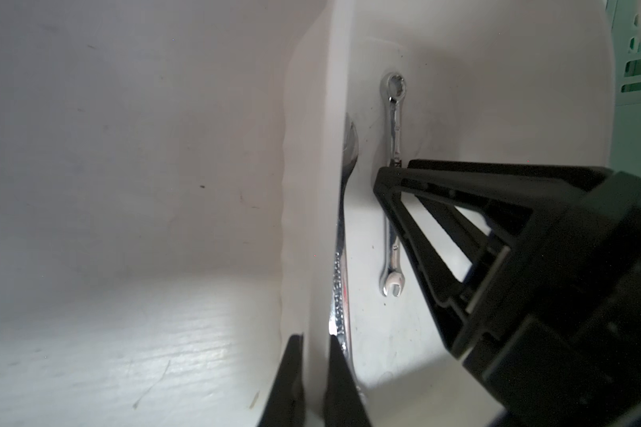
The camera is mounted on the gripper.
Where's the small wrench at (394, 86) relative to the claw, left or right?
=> Right
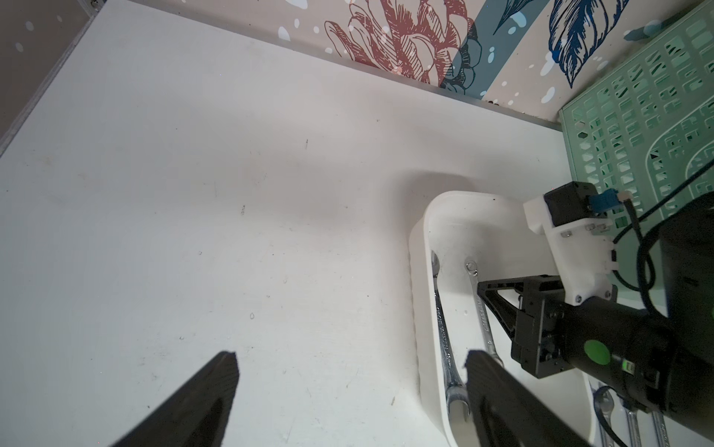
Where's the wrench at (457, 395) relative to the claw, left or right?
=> Right
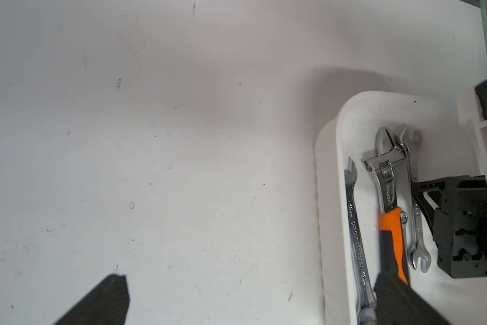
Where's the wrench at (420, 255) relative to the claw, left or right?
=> Right
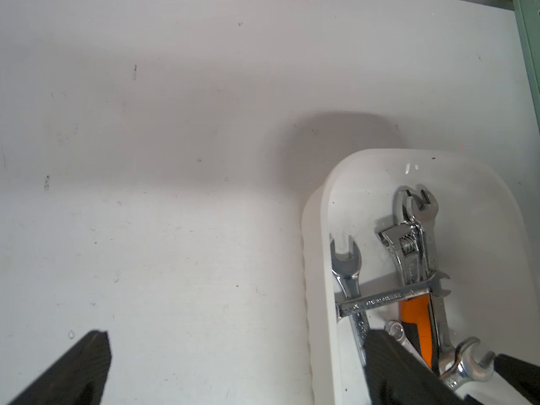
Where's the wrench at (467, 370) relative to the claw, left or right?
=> Right
